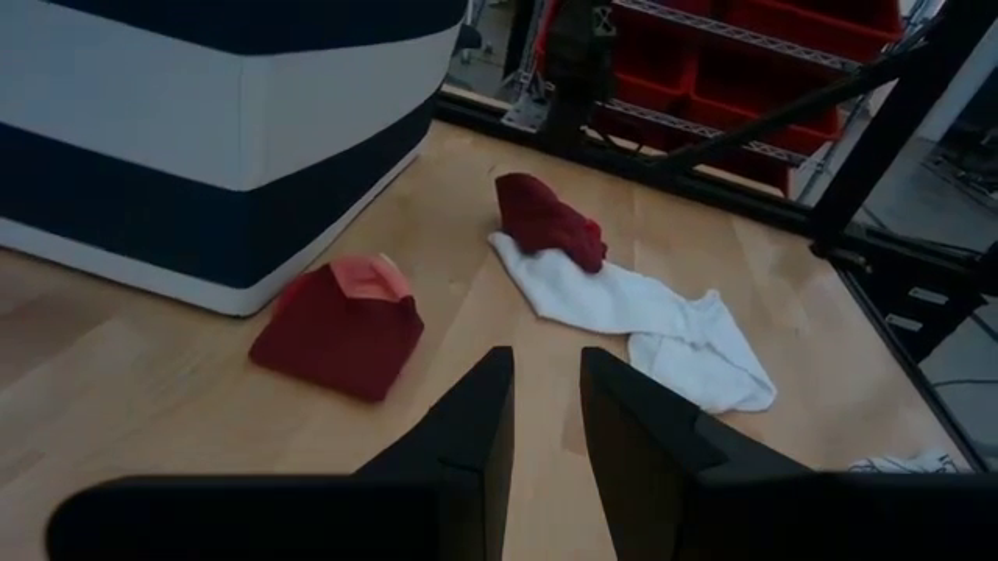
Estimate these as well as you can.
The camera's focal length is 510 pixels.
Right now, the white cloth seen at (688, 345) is 28.6 cm from the gripper tips.
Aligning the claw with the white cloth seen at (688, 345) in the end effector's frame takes 12.4 cm to the right and 11.1 cm down.
